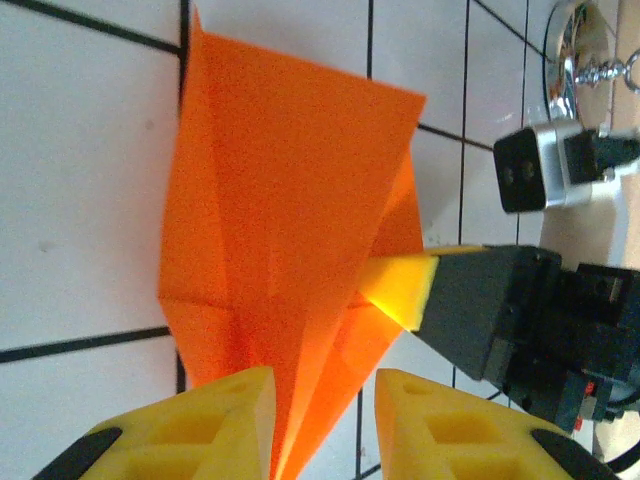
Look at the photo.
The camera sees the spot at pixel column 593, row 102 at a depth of 41.0 cm.
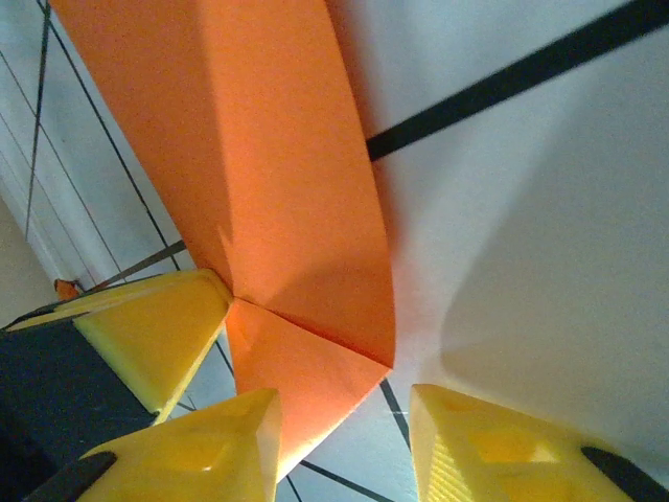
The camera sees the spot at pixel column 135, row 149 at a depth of 14.5 cm.
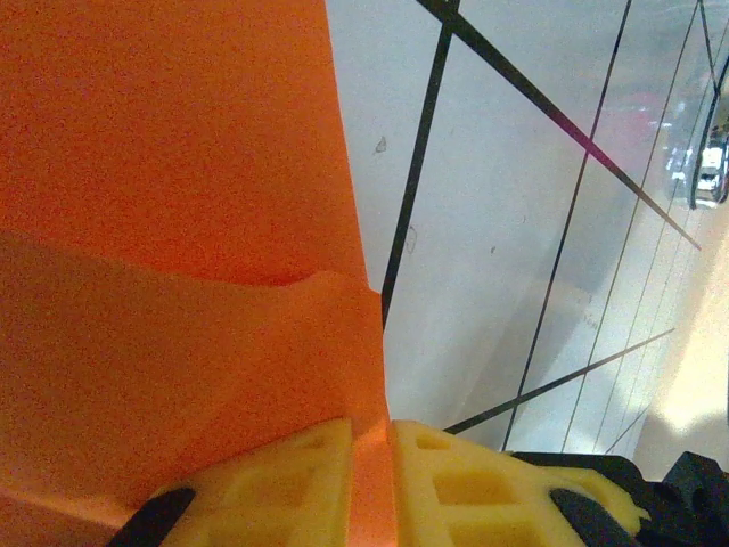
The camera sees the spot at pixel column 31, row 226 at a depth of 4.7 cm.
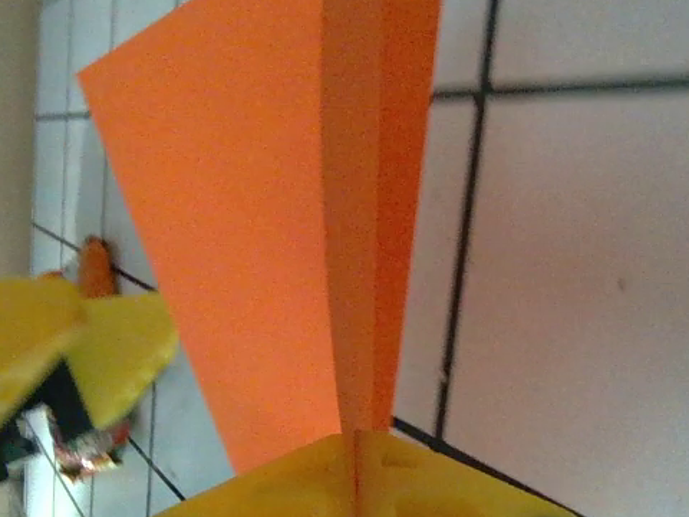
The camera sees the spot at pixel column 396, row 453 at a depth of 8.1 cm.
